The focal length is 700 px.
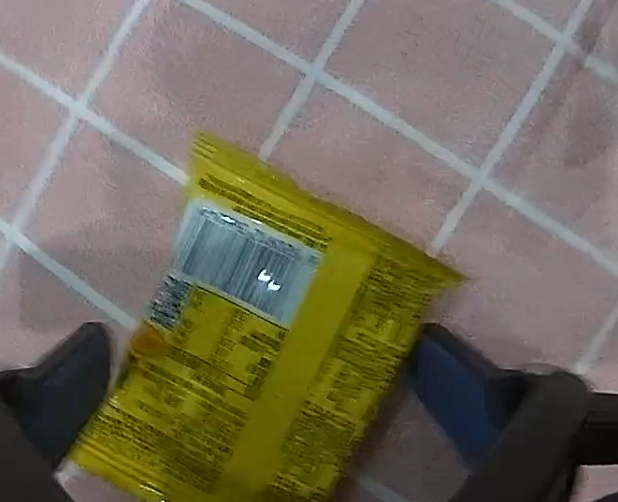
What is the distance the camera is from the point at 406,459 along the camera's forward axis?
0.156 m

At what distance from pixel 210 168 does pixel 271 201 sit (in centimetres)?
1.6

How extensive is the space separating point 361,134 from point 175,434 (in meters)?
0.078

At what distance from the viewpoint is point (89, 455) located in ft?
0.502

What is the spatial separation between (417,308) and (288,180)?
0.126 feet

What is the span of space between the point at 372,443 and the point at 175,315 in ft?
0.176

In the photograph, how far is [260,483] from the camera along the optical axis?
149mm

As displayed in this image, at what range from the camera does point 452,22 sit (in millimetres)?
145

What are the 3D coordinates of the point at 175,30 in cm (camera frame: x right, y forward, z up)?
(-3.1, 15.4, 5.1)

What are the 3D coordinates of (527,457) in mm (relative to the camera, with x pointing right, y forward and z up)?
(26, 79, -25)

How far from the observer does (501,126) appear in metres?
0.146

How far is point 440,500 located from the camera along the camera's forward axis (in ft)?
0.510

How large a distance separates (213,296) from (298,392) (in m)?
0.027

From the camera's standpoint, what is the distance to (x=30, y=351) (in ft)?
0.549

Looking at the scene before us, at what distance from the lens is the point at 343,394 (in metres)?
0.144

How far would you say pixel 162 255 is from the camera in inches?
6.27

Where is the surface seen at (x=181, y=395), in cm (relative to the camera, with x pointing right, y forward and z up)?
(-2.7, 14.9, -3.2)

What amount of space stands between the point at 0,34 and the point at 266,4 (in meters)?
0.071
